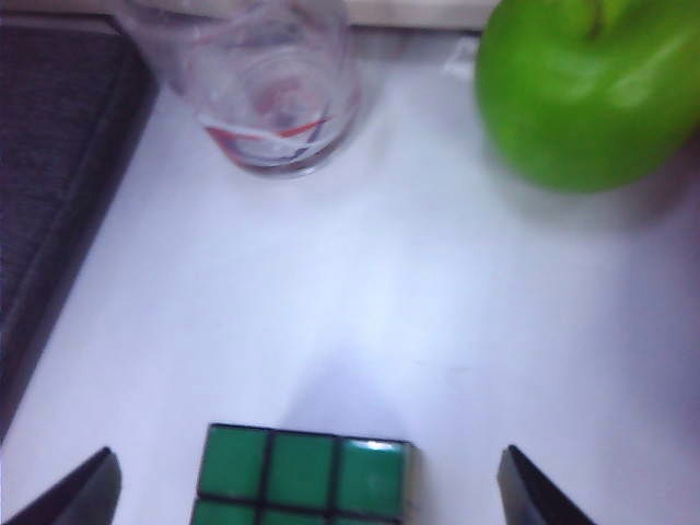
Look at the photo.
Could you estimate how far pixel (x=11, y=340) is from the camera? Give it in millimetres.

Maybe 217 mm.

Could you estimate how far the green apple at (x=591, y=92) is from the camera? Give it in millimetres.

Maybe 158 mm.

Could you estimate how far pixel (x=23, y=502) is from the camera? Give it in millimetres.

Maybe 202 mm.

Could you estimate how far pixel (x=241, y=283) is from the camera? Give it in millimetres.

Maybe 220 mm.

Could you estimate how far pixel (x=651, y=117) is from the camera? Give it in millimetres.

Maybe 161 mm.

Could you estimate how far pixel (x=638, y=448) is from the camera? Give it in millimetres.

Maybe 175 mm.

